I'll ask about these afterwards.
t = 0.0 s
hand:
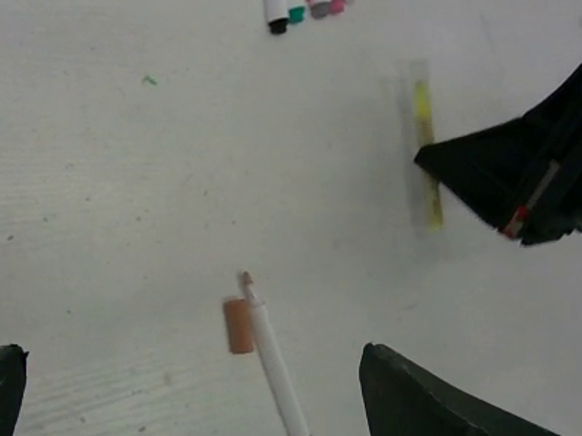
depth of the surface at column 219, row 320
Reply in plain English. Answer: The surface at column 219, row 320 appears at a camera distance of 12.6 inches.
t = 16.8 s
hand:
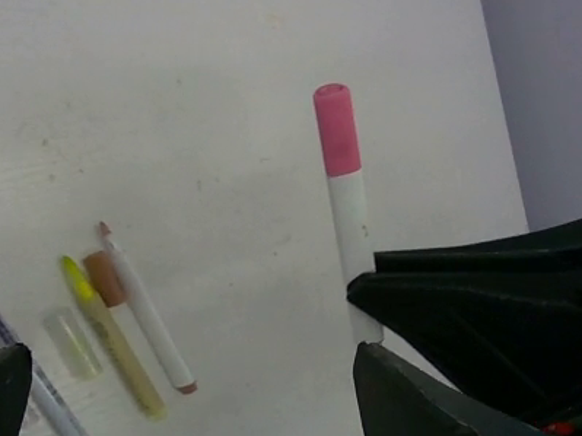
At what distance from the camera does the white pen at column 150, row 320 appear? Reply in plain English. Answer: By my estimate, the white pen at column 150, row 320 is 12.3 inches from the camera.
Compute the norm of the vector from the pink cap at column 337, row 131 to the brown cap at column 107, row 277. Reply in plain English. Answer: Straight-line distance, the pink cap at column 337, row 131 to the brown cap at column 107, row 277: 6.5 inches.
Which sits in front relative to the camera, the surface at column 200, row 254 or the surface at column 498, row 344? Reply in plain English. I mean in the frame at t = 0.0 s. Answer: Comparing the surface at column 200, row 254 with the surface at column 498, row 344, the nearer to the camera is the surface at column 200, row 254.
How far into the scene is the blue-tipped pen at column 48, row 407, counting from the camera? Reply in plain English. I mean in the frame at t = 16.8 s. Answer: The z-distance from the camera to the blue-tipped pen at column 48, row 407 is 10.5 inches.
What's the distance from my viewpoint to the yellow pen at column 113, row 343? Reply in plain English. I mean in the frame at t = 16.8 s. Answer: The distance from the camera to the yellow pen at column 113, row 343 is 11.5 inches.
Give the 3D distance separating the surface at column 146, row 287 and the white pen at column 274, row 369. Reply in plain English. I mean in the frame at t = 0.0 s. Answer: A straight line from the surface at column 146, row 287 to the white pen at column 274, row 369 would be 3.7 inches long.
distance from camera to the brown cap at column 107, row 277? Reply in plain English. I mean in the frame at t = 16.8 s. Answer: The estimated depth of the brown cap at column 107, row 277 from the camera is 11.6 inches.
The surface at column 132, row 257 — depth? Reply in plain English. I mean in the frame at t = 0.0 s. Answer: Measured from the camera, the surface at column 132, row 257 is 11.5 inches away.
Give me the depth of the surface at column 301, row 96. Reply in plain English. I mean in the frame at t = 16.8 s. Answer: The z-distance from the camera to the surface at column 301, row 96 is 17.3 inches.
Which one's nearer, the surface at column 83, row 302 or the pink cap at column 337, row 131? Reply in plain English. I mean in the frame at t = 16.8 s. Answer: Checking the surface at column 83, row 302 against the pink cap at column 337, row 131, the one with less depth is the pink cap at column 337, row 131.
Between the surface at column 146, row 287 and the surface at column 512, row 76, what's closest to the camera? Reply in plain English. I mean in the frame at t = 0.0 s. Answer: Comparing the surface at column 146, row 287 and the surface at column 512, row 76, the smaller distance from the camera belongs to the surface at column 146, row 287.
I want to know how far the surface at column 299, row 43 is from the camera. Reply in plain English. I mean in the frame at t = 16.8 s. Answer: The camera sees the surface at column 299, row 43 at a depth of 17.6 inches.
